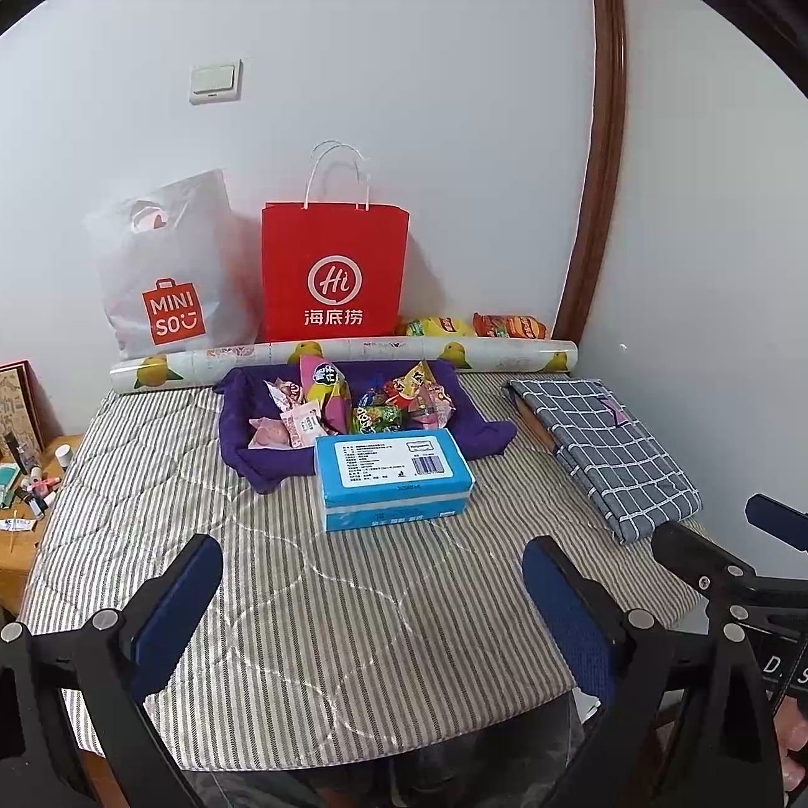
Prompt: What's the range from the camera to the rectangular blue box, in cm?
Response: 37.3 centimeters

Prompt: What's the range from the camera to the red paper bag at (332,259), in cm?
Response: 54.3 centimeters

Prompt: What's the range from the camera to the purple cloth tray, in cm?
Response: 47.9 centimeters

Prompt: I need the length of the rectangular blue box. [cm]
Response: 15.8 centimeters

Prompt: the rectangular blue box, width
[cm]
Response: 9.7 centimeters

